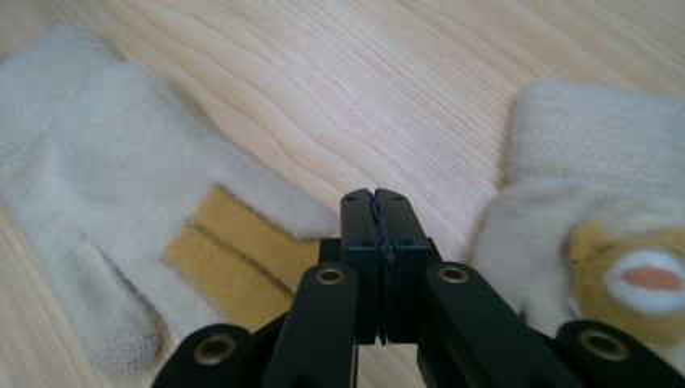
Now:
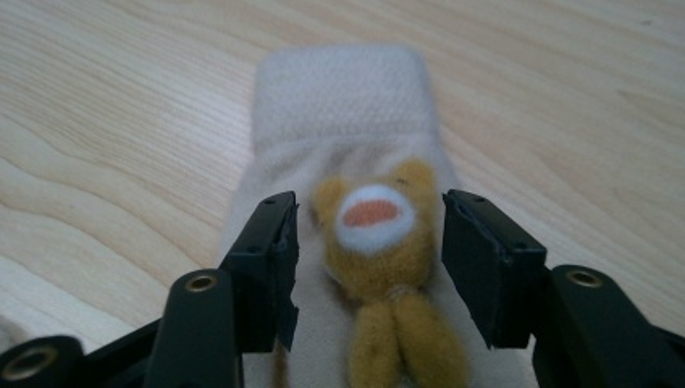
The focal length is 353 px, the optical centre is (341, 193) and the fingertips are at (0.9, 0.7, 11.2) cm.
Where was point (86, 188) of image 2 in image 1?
[354, 162]
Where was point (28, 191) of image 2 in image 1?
[309, 152]
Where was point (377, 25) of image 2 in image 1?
[638, 61]
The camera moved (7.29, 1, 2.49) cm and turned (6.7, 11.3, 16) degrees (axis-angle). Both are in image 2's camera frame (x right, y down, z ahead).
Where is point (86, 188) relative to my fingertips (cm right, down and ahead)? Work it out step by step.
In image 1: (354, 162)
Lens distortion: small
Corrected for the turn = (354, 162) rotated by (-6.7, -11.3, -16) degrees = (281, 210)
Parallax in x = 281 - 86 = 195 px
Pixels from centre = 281 - 341 = -60 px
Depth = (focal length * move right - pixels from centre * move ahead) / parallax = (353 * 7.29 - (-60) * 2.49) / 195 = (2573.37 - (-149.4)) / 195 = 2722.77 / 195 = 14.0 cm
Right of the camera ≈ -10.3 cm
Down from the camera ≈ -0.2 cm
From the fingertips = (right, down, depth) - fingertips = (-10.3, -0.2, 14.0) - (0.9, 0.7, 11.2) = (-11.2, -0.9, 2.8) cm
Between the fingers? no
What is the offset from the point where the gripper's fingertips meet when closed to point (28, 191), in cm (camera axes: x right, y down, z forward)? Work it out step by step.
In image 1: (309, 152)
Lens distortion: small
Corrected for the turn = (309, 152) rotated by (-6.7, -11.3, -16) degrees = (233, 213)
Parallax in x = 233 - 28 = 205 px
Pixels from centre = 233 - 341 = -108 px
Depth = (focal length * move right - pixels from centre * move ahead) / parallax = (353 * 7.29 - (-108) * 2.49) / 205 = (2573.37 - (-268.92)) / 205 = 2842.29 / 205 = 13.9 cm
Right of the camera ≈ -12.5 cm
Down from the camera ≈ -0.1 cm
From the fingertips = (right, down, depth) - fingertips = (-12.5, -0.1, 13.9) - (0.9, 0.7, 11.2) = (-13.4, -0.8, 2.7) cm
Between the fingers? no
